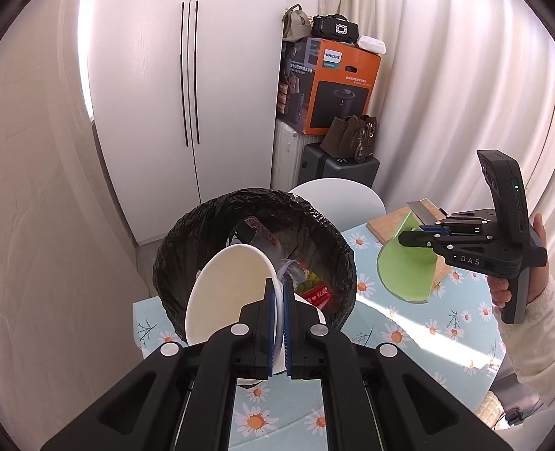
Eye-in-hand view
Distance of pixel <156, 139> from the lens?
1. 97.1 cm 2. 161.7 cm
1
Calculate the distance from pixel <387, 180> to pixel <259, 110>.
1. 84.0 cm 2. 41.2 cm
1
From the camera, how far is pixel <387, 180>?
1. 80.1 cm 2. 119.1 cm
2
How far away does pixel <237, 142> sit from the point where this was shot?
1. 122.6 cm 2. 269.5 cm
1
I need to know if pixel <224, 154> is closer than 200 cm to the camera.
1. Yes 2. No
1
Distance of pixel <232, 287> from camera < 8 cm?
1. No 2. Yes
1
